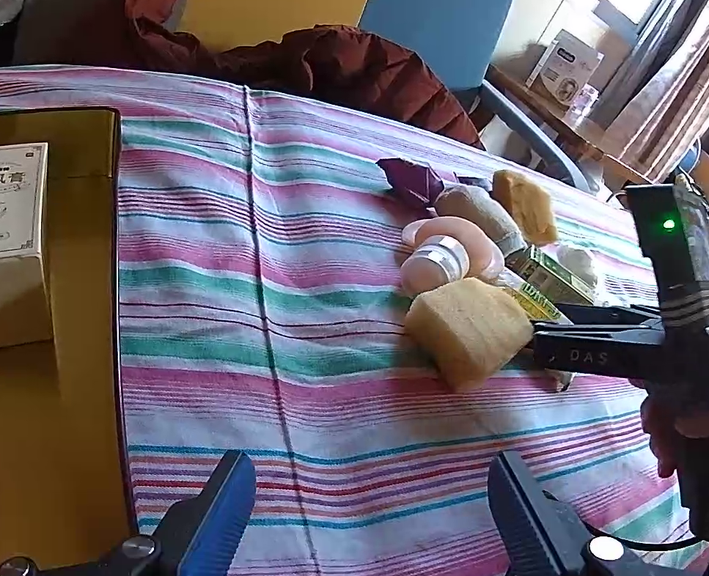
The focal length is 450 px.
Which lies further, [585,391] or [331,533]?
[585,391]

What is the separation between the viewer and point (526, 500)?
8.8 cm

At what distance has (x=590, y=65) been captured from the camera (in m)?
1.136

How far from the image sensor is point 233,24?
2.667ft

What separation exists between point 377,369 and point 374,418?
0.030 metres

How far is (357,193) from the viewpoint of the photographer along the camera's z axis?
1.172 feet

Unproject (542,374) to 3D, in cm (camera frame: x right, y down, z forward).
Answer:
(12.9, 5.8, 28.6)

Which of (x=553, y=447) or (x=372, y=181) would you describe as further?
(x=372, y=181)

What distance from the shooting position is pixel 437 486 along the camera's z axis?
191mm

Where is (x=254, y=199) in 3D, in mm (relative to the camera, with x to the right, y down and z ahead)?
(-69, -62, 305)

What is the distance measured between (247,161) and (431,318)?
0.199m

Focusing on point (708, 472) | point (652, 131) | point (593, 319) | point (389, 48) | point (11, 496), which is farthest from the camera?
point (652, 131)

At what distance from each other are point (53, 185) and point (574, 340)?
1.073 feet

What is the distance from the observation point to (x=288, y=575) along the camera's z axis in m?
0.140

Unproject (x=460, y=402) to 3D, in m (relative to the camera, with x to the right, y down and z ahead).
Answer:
(0.057, 0.062, 0.234)

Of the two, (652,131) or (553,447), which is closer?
(553,447)

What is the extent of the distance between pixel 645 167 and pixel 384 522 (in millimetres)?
1898

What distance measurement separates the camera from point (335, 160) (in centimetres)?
38.9

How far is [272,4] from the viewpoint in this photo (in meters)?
0.811

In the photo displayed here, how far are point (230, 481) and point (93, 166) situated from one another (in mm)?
247

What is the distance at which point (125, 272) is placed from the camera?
21.7cm

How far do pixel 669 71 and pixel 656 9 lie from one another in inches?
11.48

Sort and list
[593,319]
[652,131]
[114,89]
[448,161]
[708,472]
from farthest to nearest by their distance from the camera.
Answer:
[652,131] → [448,161] → [114,89] → [593,319] → [708,472]
